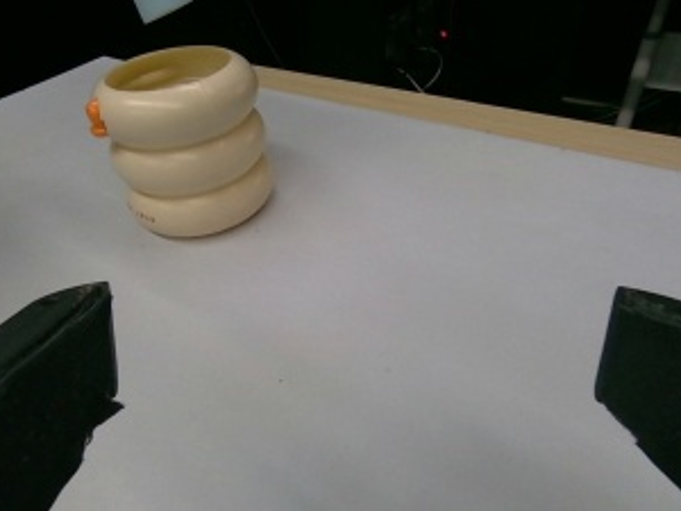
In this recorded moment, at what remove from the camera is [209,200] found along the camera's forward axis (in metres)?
0.30

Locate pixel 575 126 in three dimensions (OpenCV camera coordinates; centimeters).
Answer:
(20.6, -11.4, 44.9)

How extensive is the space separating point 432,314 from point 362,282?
45 millimetres

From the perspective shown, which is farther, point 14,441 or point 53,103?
point 53,103

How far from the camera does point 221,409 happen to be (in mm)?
224

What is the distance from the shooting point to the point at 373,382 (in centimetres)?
23.1

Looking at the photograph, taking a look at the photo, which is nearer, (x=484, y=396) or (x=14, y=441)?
(x=14, y=441)

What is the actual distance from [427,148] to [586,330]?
0.648 feet

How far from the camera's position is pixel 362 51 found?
135.7cm

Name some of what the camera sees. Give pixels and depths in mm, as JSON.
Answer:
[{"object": "cup", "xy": [191, 146], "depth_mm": 283}]

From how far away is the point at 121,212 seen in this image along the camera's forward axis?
35.9cm

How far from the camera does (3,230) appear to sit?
35.1cm

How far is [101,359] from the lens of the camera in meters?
0.08

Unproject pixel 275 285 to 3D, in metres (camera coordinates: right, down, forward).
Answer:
(-0.038, 0.017, 0.287)

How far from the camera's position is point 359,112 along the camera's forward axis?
1.497 feet

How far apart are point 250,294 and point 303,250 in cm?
4.6

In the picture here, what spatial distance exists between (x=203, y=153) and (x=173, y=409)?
0.15 metres

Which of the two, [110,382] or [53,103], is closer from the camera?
[110,382]
